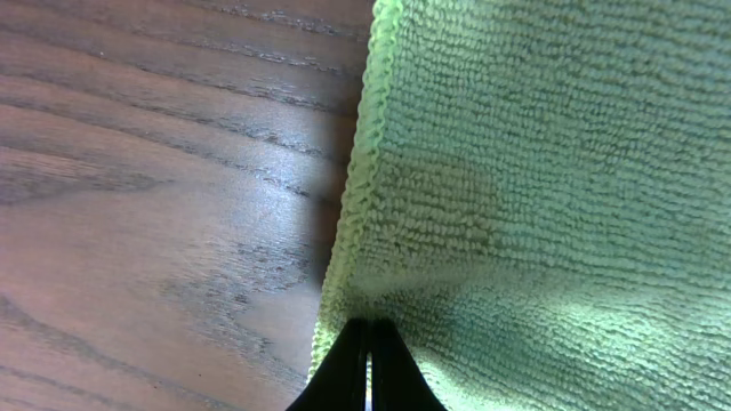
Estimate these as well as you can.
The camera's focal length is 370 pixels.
[INFO] farthest of the surface at (665,172) and the surface at (8,247): The surface at (8,247).
[INFO] point-to-point distance the surface at (516,71)–the surface at (8,247): 13 cm.
[INFO] the surface at (127,207) distance from lens: 9 cm.
[INFO] the surface at (665,172) ↔ the surface at (302,174) distance: 7 cm.
[INFO] the surface at (613,145) → the surface at (127,207) length: 11 cm.
[INFO] distance camera to the surface at (516,71): 7 cm.
[INFO] the surface at (613,145) depth (from camera): 7 cm.
[INFO] camera range to the surface at (302,174): 8 cm.
